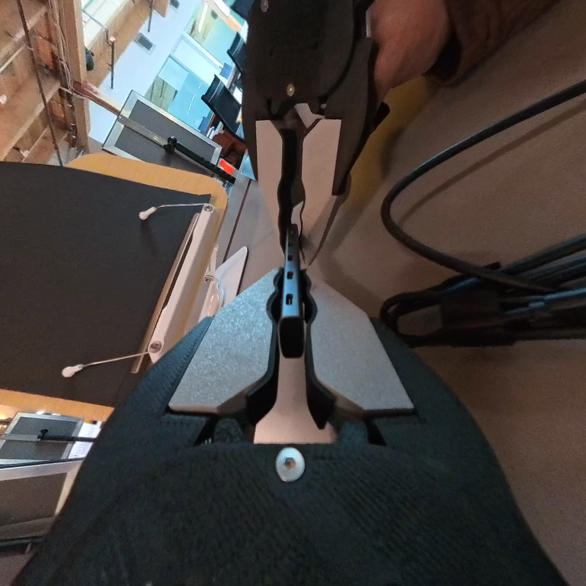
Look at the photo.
Using depth, how far is pixel (274,295) from pixel (226,342)?
About 3.2 cm
So is the black panel at (79,269) further from the camera than 20 cm, would you say? Yes or no?
Yes
If you stretched a string from the black panel at (79,269) straight to the slim dark hub at (291,285), how long would it be?
About 31.9 cm
Estimate the camera's range to the slim dark hub at (291,285).
About 11.2 cm
